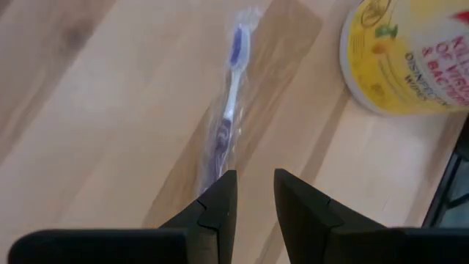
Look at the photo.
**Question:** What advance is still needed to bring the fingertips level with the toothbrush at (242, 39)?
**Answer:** 0.092 m

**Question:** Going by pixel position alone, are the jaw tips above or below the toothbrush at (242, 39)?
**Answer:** below

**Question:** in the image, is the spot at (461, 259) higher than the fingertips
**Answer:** no

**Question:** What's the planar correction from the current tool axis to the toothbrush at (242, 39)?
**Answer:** 0.006 m left, then 0.061 m up

